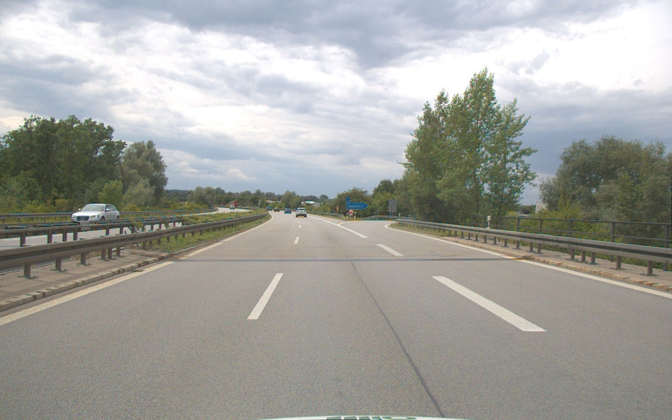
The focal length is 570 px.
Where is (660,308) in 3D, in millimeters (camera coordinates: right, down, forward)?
(4985, 1525, 8842)

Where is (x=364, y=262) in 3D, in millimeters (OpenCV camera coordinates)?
(710, 1623, 17135)

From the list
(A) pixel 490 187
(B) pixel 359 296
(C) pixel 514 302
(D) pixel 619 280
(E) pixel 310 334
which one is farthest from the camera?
(A) pixel 490 187

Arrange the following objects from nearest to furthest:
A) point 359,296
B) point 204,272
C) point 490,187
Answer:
point 359,296, point 204,272, point 490,187

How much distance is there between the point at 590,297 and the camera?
992cm

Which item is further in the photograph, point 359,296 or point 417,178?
point 417,178

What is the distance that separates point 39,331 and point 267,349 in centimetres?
326

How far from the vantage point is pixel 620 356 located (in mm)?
5934

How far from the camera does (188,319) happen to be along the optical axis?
821 centimetres

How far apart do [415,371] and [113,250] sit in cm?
1201

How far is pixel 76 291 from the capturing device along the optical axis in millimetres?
11042

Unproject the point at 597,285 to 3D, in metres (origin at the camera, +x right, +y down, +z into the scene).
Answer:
(5.24, 1.55, 11.58)

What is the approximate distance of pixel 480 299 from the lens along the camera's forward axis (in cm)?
990

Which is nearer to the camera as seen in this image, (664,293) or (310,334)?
(310,334)

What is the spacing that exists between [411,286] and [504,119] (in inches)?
1268

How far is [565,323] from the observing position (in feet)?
25.3

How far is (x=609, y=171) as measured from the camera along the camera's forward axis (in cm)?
6961

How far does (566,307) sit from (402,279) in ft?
15.1

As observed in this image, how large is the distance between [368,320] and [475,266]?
8.41m

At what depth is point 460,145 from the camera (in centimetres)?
3867

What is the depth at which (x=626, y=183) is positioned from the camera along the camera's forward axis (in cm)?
5671

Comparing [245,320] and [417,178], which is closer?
[245,320]

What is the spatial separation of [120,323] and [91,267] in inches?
257
